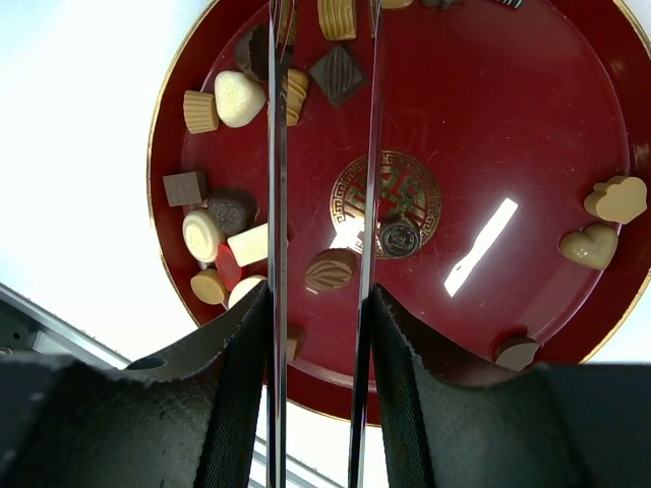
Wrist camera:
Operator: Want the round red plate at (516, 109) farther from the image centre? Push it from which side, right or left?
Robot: Left.
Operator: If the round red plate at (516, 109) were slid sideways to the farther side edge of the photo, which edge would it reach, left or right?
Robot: Left.
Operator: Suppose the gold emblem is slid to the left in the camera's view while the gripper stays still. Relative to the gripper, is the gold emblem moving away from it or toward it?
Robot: Toward it.
